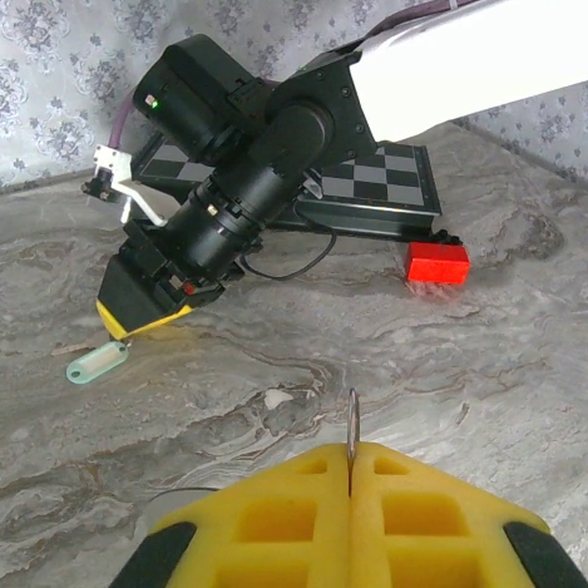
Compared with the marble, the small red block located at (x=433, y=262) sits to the left in the photo.
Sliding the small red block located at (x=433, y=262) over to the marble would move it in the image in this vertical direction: down.
